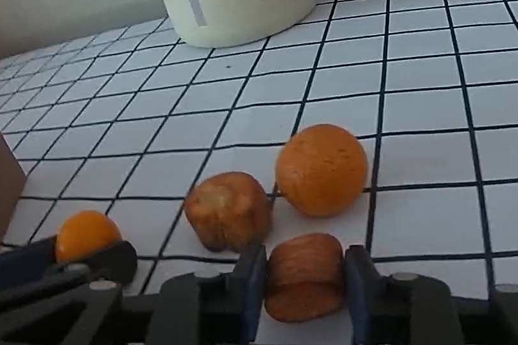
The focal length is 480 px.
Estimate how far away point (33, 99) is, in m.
0.401
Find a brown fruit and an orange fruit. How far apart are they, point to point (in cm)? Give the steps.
Brown fruit: pixel (229, 206), depth ≈ 19.0 cm
Orange fruit: pixel (322, 166), depth ≈ 18.8 cm
Gap in the image plane ≈ 4.1 cm
Depth gap = 19.0 - 18.8 = 0.2 cm
Straight-line distance = sqrt(gap in the image plane^2 + depth gap^2) = sqrt(4.1^2 + 0.2^2) = 4.1 cm
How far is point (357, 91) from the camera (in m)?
0.279
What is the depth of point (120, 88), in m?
0.364
